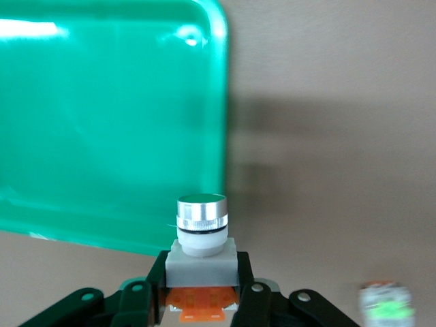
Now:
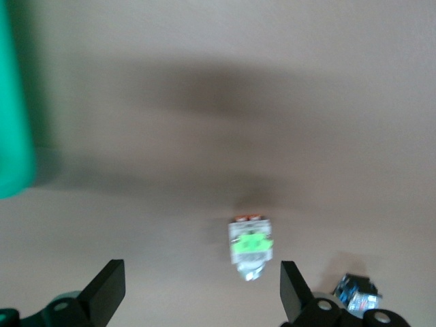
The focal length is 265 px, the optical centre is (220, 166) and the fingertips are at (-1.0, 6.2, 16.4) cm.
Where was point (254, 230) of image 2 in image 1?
[393, 297]
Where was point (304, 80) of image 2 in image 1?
out of view
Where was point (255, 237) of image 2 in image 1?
[394, 304]
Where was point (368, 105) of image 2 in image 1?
out of view
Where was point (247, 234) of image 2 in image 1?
[386, 300]
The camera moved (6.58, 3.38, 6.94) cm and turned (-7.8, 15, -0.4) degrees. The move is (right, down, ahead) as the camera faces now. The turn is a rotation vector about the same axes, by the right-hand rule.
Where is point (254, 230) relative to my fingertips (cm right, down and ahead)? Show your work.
Same point in image 1: (393, 297)
Lens distortion: small
Corrected for the turn = (393, 297) rotated by (7.8, -15, 0.4) degrees = (300, 243)
Disparity in x = 300 − 254 = 46 px
Pixels from centre = 300 − 220 = 80 px
Depth = (focal length × move right − pixels from centre × move ahead) ÷ disparity = (265 × 6.58 − 80 × 6.94) ÷ 46 = (1743.7 − 555.2) ÷ 46 = 1188.5 ÷ 46 = 25.8 cm
Right of the camera = (x − centre x) × depth ÷ focal length = (254 − 220) × 25.8 ÷ 265 = 3.3 cm
Down from the camera = (y − centre y) × depth ÷ focal length = (230 − 166) × 25.8 ÷ 265 = 6.2 cm
From the fingertips = (right, down, depth) − fingertips = (3.3, 6.2, 25.8) − (-1.0, 6.2, 16.4) = (4.3, 0.0, 9.4) cm
If I closed now, would that point be between the fingertips? no
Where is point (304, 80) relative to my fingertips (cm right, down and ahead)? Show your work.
Same point in image 1: out of view, so can't triangulate
Depth ≈ 20.3 cm
Right of the camera = (x − centre x) × depth ÷ focal length = (304 − 220) × 20.3 ÷ 265 = 6.4 cm
Down from the camera = (y − centre y) × depth ÷ focal length = (80 − 166) × 20.3 ÷ 265 = -6.6 cm
From the fingertips = (right, down, depth) − fingertips = (6.4, -6.6, 20.3) − (-1.0, 6.2, 16.4) = (7.4, -12.8, 3.9) cm
If I closed now, would that point be between the fingertips? no
